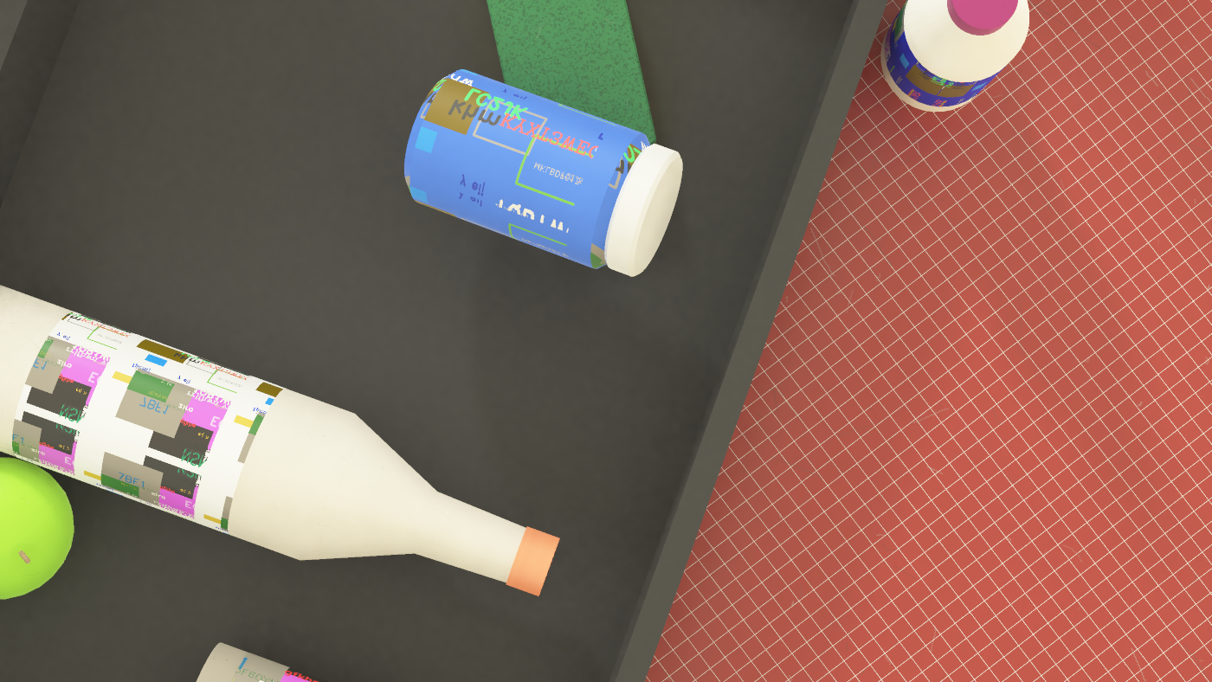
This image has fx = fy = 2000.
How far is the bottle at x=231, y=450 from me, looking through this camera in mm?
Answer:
937
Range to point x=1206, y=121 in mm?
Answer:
1029
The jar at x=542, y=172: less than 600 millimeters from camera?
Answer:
No.
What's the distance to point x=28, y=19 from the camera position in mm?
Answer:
965
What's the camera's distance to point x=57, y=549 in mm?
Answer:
966
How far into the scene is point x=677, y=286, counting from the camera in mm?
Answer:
1020
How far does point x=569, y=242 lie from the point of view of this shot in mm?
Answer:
927
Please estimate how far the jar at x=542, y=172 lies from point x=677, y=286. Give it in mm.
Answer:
131
